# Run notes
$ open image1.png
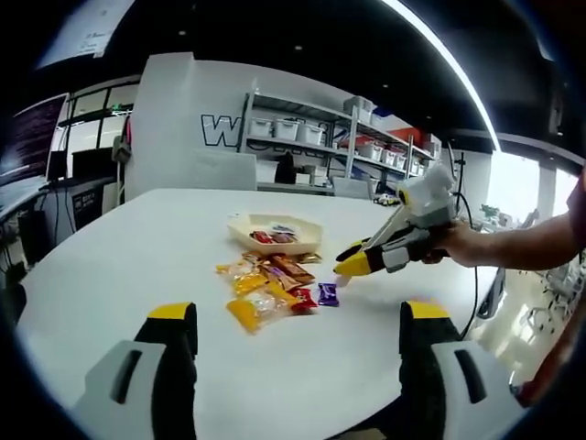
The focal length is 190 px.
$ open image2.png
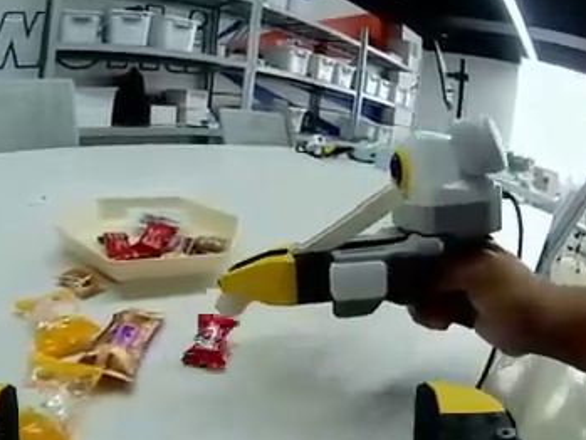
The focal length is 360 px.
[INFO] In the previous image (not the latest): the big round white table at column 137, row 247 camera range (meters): 0.3
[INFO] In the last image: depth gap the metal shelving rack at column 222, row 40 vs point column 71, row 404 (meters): 2.8
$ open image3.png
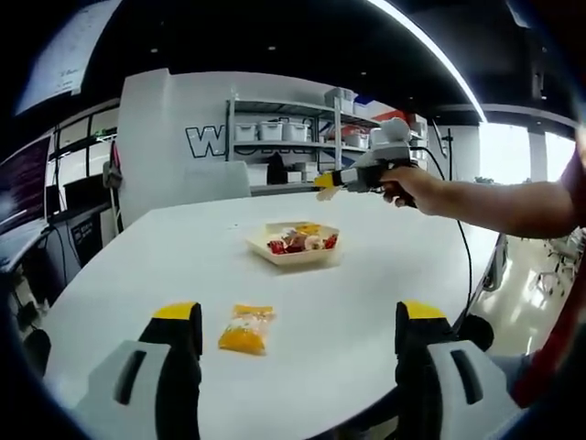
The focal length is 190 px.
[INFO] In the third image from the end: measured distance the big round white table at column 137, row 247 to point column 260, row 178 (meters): 2.3
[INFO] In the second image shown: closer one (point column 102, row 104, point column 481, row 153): point column 481, row 153
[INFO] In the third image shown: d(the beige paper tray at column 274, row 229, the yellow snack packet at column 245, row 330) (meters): 0.3
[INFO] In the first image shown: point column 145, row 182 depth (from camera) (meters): 2.0
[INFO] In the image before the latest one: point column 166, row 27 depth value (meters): 2.0
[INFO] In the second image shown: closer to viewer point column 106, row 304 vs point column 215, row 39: point column 106, row 304
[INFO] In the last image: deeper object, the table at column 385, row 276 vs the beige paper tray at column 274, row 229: beige paper tray
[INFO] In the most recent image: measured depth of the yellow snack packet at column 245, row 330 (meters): 0.2
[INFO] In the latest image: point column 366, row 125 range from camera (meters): 3.3
